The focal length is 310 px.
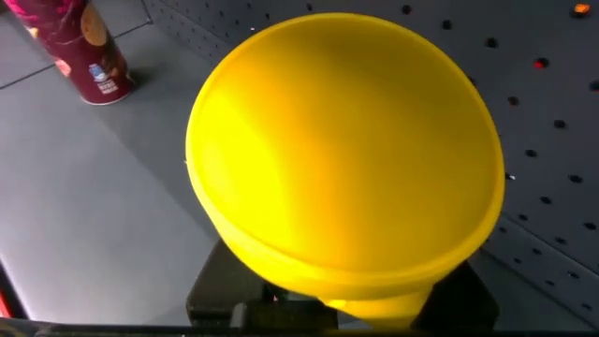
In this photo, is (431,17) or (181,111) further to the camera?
(181,111)

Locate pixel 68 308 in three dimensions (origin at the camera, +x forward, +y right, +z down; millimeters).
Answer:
(237, -175, 107)

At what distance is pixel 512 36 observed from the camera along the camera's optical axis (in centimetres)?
13.4

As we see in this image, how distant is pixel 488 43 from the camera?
0.474 feet

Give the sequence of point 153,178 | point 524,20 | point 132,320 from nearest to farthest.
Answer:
point 524,20 → point 132,320 → point 153,178

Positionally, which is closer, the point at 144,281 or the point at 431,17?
the point at 431,17

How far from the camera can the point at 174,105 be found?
369mm

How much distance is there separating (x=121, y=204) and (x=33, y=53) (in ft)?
1.039

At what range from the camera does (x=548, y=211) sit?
0.551 feet

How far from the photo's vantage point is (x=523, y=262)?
20.2cm

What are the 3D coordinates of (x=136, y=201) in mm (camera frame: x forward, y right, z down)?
(293, -153, 31)

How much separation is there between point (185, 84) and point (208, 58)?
0.044 m

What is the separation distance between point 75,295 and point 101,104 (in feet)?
0.729

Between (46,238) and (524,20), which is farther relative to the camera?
(46,238)

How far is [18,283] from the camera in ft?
0.814

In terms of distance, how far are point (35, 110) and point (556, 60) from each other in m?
0.484

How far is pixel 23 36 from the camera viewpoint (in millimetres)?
461

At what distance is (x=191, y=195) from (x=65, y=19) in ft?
0.622

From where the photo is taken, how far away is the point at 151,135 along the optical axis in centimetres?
34.2

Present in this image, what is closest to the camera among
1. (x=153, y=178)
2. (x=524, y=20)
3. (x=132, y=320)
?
(x=524, y=20)

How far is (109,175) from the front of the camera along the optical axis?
311mm

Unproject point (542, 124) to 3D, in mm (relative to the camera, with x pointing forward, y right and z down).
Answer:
(145, 117, -21)

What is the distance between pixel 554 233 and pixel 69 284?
0.341m
